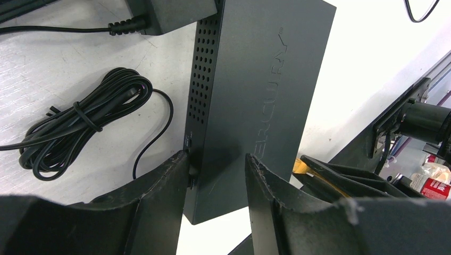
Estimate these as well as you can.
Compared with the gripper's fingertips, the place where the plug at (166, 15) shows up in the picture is higher.
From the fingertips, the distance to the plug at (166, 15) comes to 3.4 inches.
